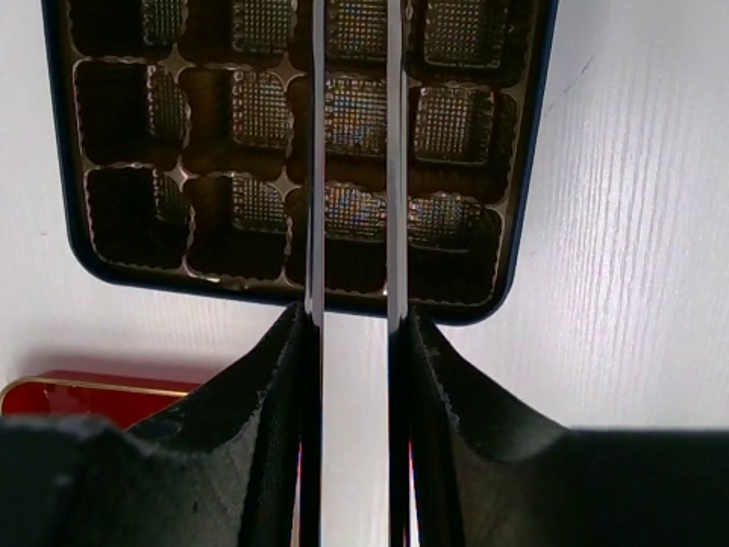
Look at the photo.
Query: camera to the surface at (96, 214) distance pls
(Unit: centimetres) Number only.
Result: 24.8
Query: camera to the surface at (447, 344) distance pls
(Unit: centimetres) Number only.
Result: 11.4
Query: camera to the surface at (361, 121) distance pls
(Unit: centimetres) Number only.
Result: 26.3
Query: camera to the surface at (278, 62) distance pls
(Unit: centimetres) Number only.
Result: 25.2
Query: camera to the surface at (641, 91) distance pls
(Unit: centimetres) Number only.
Result: 24.4
Query: camera to the surface at (623, 420) distance pls
(Unit: centimetres) Number only.
Result: 30.6
Query: What depth would a depth sensor at the camera report for the surface at (628, 306) (centimetres)? Number only.
Result: 28.2
Query: Kindly provide the distance between the surface at (447, 344) and the surface at (628, 306). (Unit: centimetres) Number only.
Result: 20.1
